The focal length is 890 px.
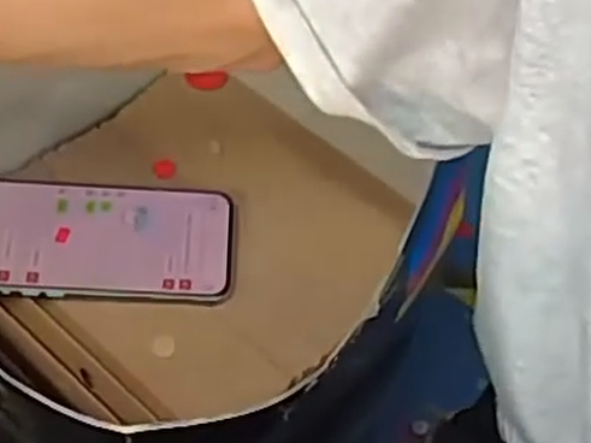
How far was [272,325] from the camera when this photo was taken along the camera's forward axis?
20.23 inches

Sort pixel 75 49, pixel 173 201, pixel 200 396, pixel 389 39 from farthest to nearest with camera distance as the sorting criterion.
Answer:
pixel 173 201 > pixel 200 396 > pixel 75 49 > pixel 389 39

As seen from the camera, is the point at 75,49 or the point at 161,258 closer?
the point at 75,49

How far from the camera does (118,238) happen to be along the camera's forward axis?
52.5 centimetres

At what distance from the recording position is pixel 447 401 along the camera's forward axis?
3.972 feet

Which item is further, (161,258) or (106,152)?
(106,152)

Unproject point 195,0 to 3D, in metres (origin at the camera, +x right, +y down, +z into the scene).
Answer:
(-0.044, -0.097, 0.384)

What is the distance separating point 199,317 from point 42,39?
193 millimetres

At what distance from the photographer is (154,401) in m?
0.489

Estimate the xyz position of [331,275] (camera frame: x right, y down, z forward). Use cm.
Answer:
(2.2, 3.2, 53.4)

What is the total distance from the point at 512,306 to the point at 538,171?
0.068 m

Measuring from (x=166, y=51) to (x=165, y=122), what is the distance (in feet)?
0.629

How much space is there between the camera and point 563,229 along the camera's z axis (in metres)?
0.354

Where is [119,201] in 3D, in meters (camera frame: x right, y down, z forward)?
(-0.107, -0.012, 0.539)

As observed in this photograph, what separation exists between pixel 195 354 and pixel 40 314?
0.094 m

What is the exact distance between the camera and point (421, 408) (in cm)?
119.8

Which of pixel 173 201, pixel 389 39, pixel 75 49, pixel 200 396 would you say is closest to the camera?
pixel 389 39

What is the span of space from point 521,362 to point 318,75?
158 millimetres

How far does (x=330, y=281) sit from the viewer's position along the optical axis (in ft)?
1.738

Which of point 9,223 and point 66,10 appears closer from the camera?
point 66,10

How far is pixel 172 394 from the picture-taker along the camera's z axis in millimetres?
487

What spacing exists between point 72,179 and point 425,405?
0.770 m

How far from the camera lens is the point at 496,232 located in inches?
14.76
